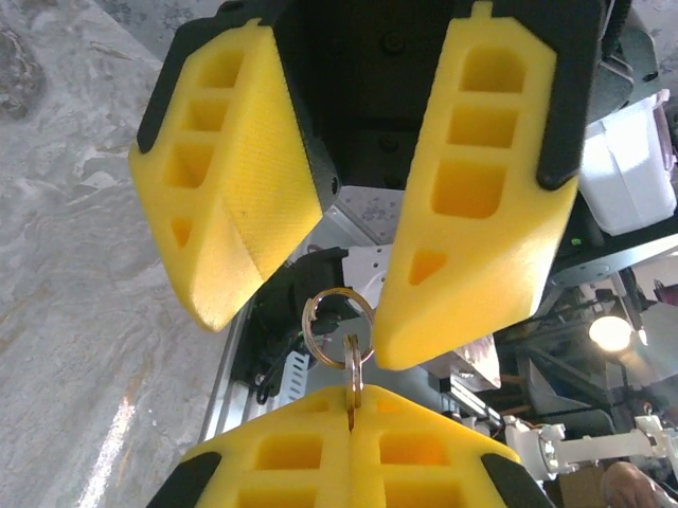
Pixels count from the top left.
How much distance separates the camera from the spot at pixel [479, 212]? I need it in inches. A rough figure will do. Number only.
3
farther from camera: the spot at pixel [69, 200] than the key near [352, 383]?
Yes
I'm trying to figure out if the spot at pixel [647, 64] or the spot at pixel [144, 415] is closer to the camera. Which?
spot at pixel [647, 64]
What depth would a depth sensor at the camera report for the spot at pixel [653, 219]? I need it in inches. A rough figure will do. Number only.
14
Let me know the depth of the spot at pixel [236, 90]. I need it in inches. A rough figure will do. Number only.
3
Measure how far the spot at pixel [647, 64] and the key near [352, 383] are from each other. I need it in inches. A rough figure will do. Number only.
8
